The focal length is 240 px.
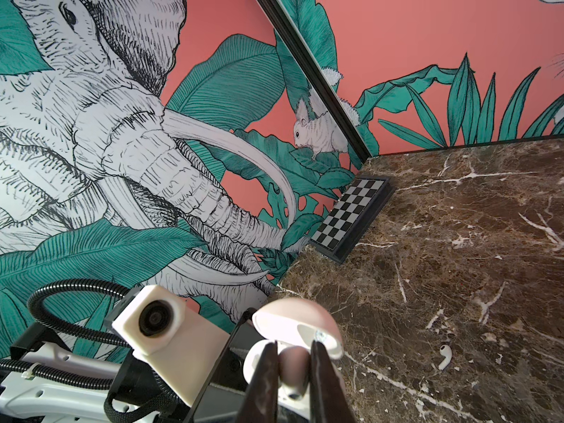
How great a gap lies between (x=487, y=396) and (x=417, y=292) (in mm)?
159

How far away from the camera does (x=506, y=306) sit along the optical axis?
31.5cm

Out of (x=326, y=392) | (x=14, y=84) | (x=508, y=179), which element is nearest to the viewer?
(x=326, y=392)

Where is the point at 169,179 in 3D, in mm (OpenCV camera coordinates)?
(-281, -74, 611)

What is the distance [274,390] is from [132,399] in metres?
0.214

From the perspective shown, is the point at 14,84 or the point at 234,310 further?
the point at 234,310

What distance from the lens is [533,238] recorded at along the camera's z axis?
343 millimetres

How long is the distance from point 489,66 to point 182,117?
666mm

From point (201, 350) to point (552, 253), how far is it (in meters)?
0.465

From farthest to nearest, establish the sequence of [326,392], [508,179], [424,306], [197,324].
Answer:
[508,179], [424,306], [197,324], [326,392]

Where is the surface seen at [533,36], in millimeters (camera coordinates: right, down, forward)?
(413, -268, 381)

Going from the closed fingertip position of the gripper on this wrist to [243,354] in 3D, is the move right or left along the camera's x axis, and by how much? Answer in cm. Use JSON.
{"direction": "left", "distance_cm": 3.0}

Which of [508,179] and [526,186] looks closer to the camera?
[526,186]

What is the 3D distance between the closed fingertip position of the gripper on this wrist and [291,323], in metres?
0.018

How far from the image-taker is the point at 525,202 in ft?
1.263

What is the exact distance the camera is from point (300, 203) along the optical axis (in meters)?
0.783

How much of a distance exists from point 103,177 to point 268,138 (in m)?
0.417

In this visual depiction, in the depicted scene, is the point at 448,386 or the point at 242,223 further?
the point at 242,223

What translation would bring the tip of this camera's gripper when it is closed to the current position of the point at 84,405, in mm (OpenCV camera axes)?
(-223, 148, 173)

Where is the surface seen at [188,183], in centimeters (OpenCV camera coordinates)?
(-24.2, -6.8, 63.1)

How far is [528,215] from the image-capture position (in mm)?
368

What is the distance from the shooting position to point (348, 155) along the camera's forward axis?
855mm

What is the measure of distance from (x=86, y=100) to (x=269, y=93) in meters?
0.430

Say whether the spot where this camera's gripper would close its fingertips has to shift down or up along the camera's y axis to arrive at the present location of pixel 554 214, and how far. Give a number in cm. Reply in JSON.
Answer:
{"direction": "up", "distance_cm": 5.0}

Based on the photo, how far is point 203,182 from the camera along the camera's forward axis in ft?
2.121

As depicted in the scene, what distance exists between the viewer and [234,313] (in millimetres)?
723

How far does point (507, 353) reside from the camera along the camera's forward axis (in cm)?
28.5
